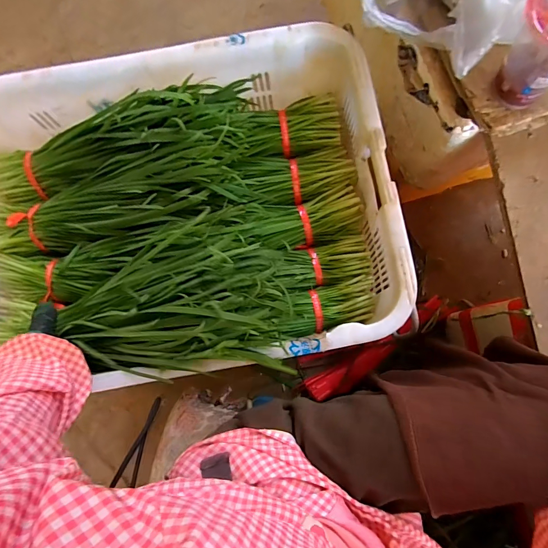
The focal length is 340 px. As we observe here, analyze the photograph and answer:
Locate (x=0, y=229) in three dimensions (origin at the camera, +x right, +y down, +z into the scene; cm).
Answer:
(-46.5, -7.0, 64.7)

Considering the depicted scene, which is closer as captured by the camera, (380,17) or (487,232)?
(380,17)

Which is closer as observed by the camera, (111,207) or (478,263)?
(111,207)

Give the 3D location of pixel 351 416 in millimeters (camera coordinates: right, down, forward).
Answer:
(91, 165, 371)

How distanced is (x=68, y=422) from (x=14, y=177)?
46.8 centimetres

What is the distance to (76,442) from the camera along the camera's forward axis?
2.576 ft

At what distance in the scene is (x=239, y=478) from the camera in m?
0.334

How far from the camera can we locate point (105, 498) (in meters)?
0.191

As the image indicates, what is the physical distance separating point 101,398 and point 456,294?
93.1 centimetres

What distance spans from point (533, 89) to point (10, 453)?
58.9 centimetres

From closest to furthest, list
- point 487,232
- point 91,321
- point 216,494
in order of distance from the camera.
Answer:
point 216,494 → point 91,321 → point 487,232

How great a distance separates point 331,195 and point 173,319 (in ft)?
1.140

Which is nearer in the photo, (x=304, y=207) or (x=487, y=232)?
(x=304, y=207)

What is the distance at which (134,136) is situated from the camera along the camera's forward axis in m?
0.569

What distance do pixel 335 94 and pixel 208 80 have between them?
21.0cm

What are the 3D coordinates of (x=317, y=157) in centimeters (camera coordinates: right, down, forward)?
(8.2, -20.2, 63.3)

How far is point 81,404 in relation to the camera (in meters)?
0.428

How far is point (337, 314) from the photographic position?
0.565 meters

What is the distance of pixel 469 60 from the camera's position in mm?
397

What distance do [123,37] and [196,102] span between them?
65.2 cm

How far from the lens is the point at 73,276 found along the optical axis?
57.4 centimetres

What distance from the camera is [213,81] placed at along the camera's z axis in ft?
1.943

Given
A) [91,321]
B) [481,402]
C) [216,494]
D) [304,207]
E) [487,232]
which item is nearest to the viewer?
[216,494]
